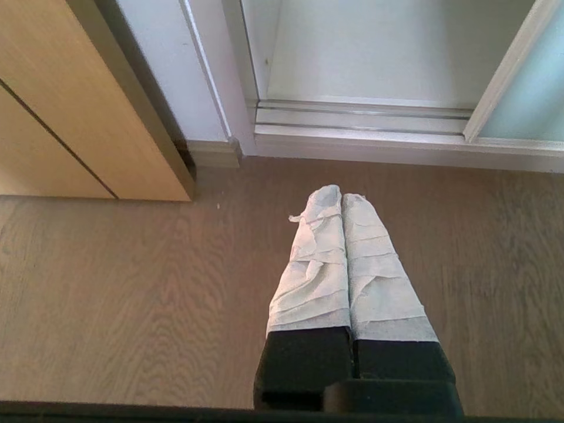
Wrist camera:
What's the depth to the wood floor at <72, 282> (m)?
0.775 m

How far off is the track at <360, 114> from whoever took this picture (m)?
0.814 m

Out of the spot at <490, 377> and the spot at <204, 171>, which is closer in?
The spot at <490, 377>

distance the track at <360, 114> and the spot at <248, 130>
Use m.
0.239 m

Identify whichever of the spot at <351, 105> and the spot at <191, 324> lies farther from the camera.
The spot at <351, 105>

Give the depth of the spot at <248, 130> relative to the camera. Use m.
0.795 m

